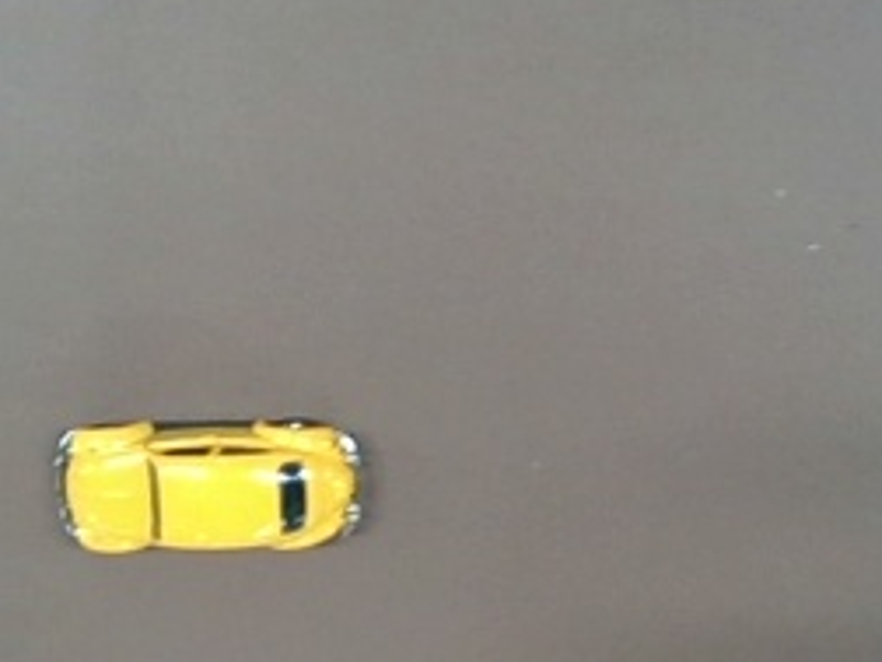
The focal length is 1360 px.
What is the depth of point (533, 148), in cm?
48.5
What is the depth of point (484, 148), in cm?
48.5
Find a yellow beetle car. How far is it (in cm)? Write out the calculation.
Location: (145, 481)
Edges: (57, 486), (362, 486)
Span in pixels = 362 - 57 = 305 px
Real span ≈ 11.0 cm
Depth = focal length * real span / span in pixels = 1360 * 11.0 / 305 = 49.0 cm
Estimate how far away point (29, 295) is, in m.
0.501
